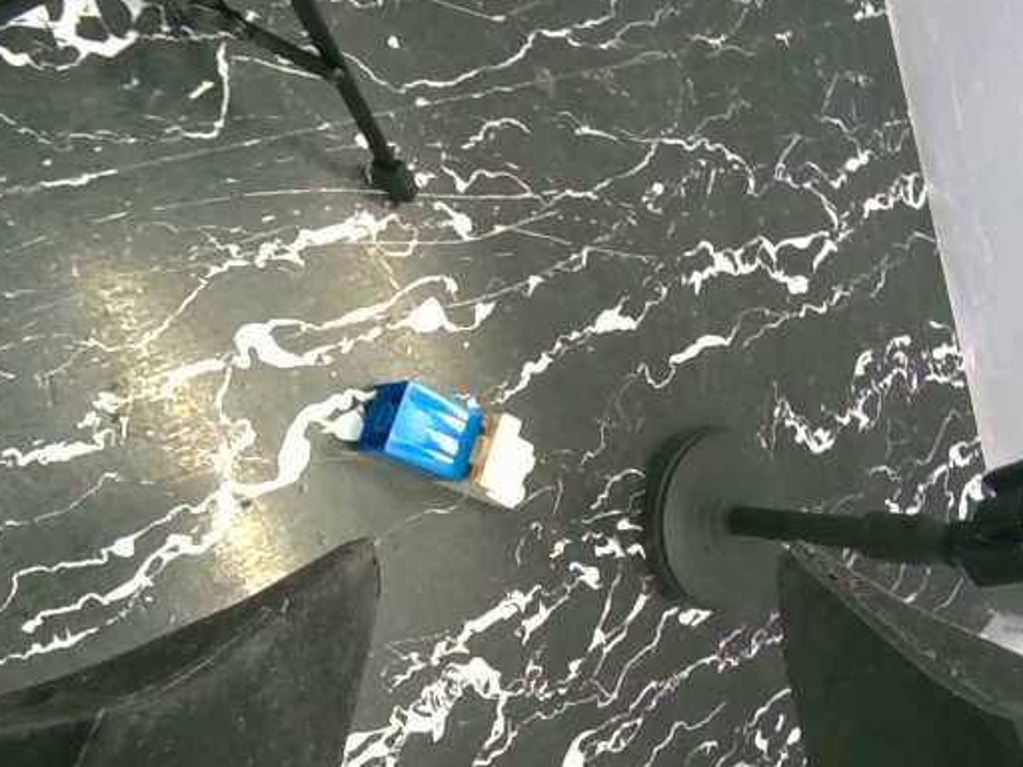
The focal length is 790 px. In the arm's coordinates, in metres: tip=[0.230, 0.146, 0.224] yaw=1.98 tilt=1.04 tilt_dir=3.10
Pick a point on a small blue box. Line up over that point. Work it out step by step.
Small blue box: pixel (418, 428)
Where the gripper would land: (265, 514)
Error right in the image ≈ 0.051 m
Error up in the image ≈ 0.035 m
Image right, in the arm's axes = (cos(yaw), sin(yaw)) = (cos(1.98), sin(1.98)) = (-0.398, 0.917)
Image up, in the arm's axes = (-sin(yaw), cos(yaw)) = (-0.917, -0.398)
Move = error right · image right + error up · image up = 0.051 · (-0.398, 0.917) + 0.035 · (-0.917, -0.398) = (-0.052, 0.033) m
Goal = tip + move = (0.230, 0.146) + (-0.052, 0.033) = (0.178, 0.179) m
Distance to move = √((-0.052)² + 0.033²) = 0.062 m
Lined up to begin with (within 0.02 m)? 0.062 ≥ 0.02, so no
